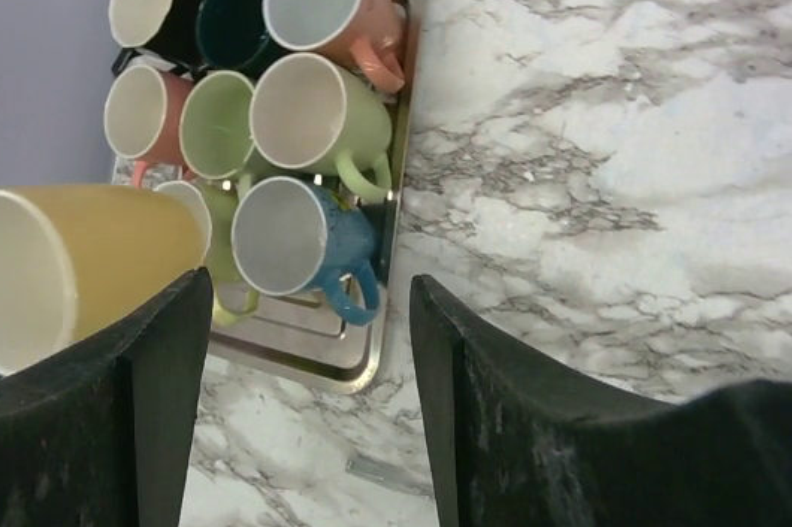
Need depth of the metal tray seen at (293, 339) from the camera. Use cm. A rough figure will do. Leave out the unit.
52

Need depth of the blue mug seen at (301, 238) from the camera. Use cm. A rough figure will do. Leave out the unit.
48

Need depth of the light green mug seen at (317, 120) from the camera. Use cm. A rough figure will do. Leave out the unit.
46

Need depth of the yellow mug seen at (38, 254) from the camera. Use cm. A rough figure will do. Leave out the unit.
29

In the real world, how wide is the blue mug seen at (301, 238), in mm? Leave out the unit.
75

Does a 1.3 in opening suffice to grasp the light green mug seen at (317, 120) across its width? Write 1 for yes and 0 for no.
0

